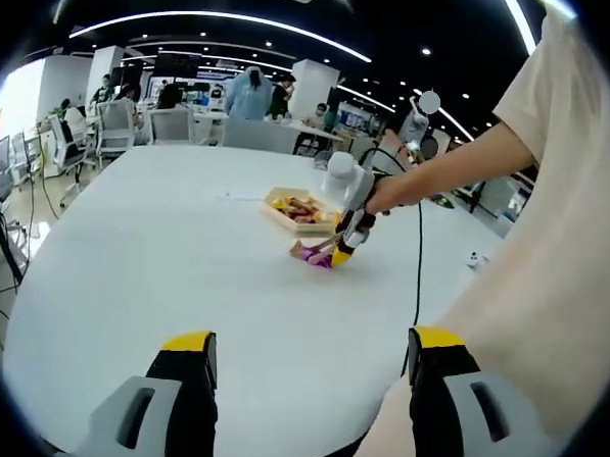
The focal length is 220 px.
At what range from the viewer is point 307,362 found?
9.29 inches

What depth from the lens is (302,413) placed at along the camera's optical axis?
17.4cm

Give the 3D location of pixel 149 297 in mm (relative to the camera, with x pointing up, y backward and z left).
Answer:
(-98, -241, 224)

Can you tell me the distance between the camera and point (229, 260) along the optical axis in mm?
358

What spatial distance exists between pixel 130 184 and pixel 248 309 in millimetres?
541

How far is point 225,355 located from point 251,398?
2.45 inches

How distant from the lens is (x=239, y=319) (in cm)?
26.6

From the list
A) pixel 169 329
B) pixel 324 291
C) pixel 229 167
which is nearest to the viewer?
pixel 169 329

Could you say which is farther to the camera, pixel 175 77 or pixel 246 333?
pixel 175 77

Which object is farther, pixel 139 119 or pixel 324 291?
pixel 139 119

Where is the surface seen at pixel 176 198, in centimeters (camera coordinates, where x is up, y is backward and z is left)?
(7.8, -48.1, 32.9)

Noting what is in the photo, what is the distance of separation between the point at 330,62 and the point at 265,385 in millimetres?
6248

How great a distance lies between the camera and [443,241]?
2.328 ft

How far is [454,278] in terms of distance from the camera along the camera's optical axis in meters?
0.498

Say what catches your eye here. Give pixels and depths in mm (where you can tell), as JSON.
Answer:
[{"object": "purple packet", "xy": [311, 254], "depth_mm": 408}, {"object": "black cable", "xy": [419, 275]}, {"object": "tray", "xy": [277, 195], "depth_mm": 598}]

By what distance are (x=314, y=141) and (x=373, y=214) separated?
3.944m

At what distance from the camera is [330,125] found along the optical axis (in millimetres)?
3817

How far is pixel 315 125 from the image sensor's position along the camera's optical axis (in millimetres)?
3811
